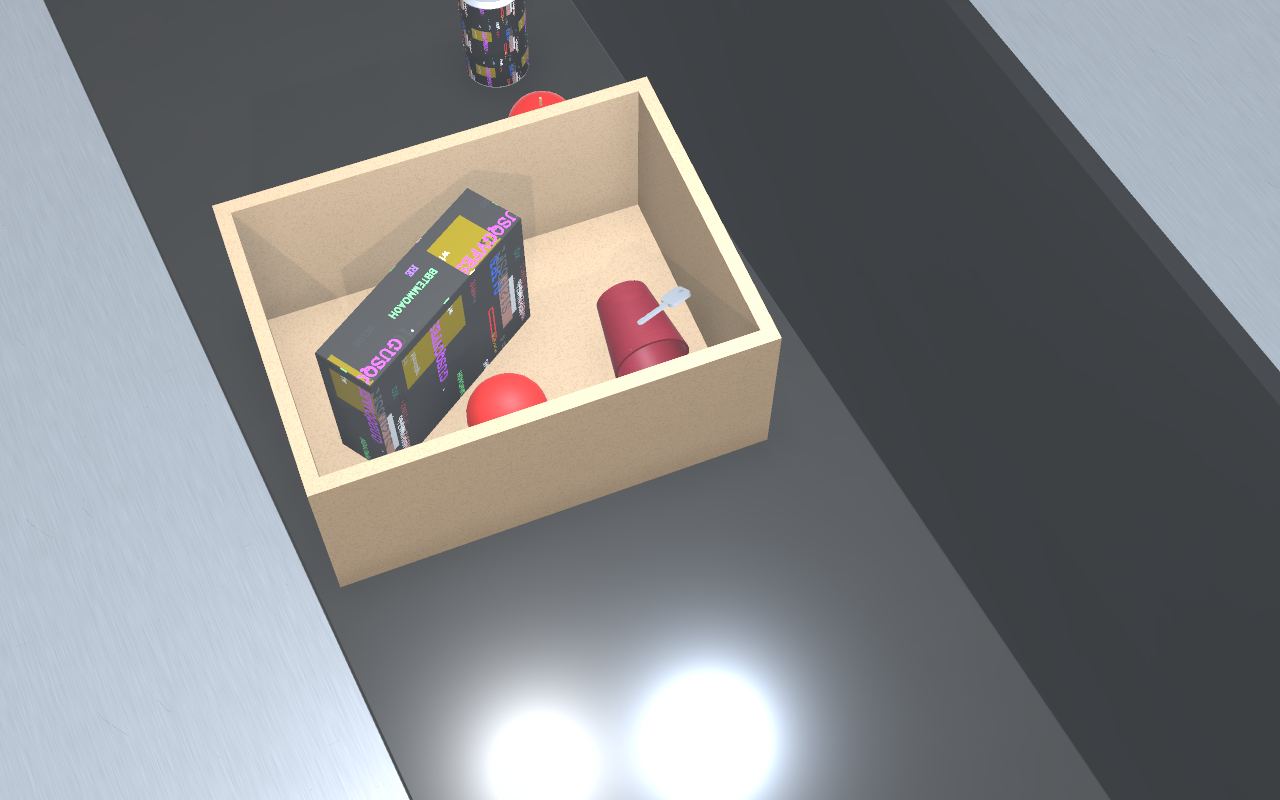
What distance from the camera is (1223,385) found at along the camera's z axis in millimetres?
1370

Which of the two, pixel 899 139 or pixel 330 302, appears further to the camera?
pixel 899 139

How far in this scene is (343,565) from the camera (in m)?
1.40

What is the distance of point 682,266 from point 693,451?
0.608 ft

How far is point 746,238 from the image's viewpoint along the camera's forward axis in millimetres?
2271

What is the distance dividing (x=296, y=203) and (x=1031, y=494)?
837mm

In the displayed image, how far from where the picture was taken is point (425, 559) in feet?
4.75

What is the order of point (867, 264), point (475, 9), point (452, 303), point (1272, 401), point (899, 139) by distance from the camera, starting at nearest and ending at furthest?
point (1272, 401) → point (452, 303) → point (475, 9) → point (899, 139) → point (867, 264)

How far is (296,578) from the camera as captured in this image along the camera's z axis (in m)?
2.14

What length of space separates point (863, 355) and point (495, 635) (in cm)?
80.0

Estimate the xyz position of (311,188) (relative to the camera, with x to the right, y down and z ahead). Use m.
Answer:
(-0.283, -0.182, 1.438)

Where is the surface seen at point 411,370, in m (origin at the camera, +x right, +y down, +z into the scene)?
(-0.192, -0.025, 1.404)

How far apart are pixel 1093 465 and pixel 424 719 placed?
2.297ft

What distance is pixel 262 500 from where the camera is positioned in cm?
219.3

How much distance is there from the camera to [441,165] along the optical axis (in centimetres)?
147.8

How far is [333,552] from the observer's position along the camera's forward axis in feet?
4.52

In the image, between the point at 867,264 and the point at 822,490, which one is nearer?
the point at 822,490
